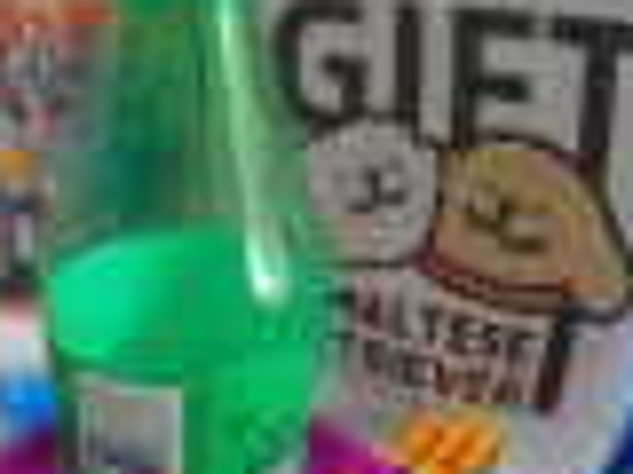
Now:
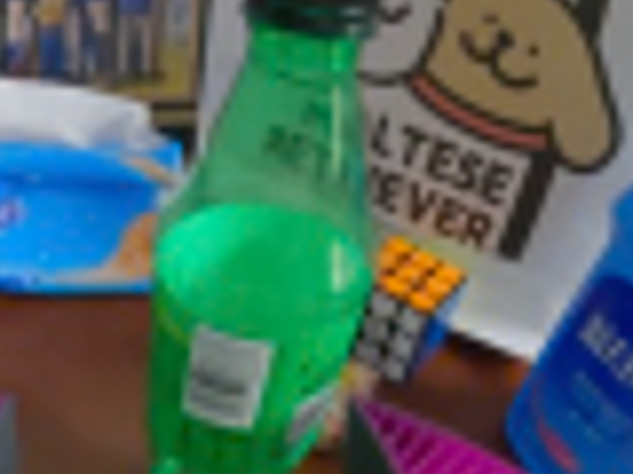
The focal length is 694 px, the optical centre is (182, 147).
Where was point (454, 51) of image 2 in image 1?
[460, 225]
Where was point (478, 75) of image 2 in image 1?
[487, 244]
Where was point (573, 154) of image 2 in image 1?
[594, 305]
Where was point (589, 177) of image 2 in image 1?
[613, 326]
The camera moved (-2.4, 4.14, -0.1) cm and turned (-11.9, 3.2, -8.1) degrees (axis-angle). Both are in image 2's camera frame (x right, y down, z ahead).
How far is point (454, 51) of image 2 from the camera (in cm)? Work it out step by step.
Match in image 1: (460, 225)
Lens distortion: too large to triangulate
Depth: about 36.3 cm
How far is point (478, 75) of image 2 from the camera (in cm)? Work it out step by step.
Match in image 1: (487, 244)
Lens distortion: too large to triangulate
Depth: about 35.6 cm
